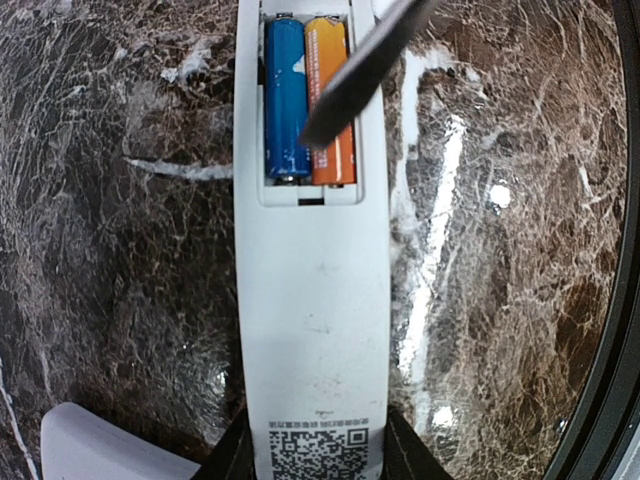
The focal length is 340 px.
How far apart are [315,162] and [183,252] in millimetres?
48

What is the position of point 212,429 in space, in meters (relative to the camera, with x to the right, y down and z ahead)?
(-0.032, 0.061, 0.097)

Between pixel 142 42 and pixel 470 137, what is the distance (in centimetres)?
11.5

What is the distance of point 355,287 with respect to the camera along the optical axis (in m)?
0.076

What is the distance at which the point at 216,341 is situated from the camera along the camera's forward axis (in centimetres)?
9.7

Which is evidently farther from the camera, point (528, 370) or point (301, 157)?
point (528, 370)

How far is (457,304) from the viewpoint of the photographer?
97 mm

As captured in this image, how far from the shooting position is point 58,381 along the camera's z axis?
0.319 feet

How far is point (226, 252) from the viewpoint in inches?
3.80

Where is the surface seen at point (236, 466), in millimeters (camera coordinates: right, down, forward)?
(-17, 52, 67)

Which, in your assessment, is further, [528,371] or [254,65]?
[528,371]

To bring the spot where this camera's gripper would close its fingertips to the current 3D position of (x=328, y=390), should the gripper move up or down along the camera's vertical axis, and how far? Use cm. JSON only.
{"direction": "up", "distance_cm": 1.9}

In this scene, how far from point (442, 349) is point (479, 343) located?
1.3 centimetres

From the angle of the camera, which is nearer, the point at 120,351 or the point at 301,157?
the point at 301,157

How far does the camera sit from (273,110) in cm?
7.6

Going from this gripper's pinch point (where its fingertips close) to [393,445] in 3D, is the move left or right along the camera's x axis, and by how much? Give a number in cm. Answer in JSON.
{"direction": "right", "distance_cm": 1.8}

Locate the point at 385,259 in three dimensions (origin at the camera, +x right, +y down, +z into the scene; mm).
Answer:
(17, 4, 76)

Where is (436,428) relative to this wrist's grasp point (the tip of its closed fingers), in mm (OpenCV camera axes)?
(39, 8, 5)

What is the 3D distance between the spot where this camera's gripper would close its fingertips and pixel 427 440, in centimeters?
3.9

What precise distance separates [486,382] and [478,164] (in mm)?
71

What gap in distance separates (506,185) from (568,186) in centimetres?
2.8

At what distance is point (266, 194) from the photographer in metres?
0.077

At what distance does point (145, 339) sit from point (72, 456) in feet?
0.174

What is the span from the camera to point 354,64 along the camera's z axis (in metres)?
0.077

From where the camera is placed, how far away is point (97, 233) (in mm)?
97
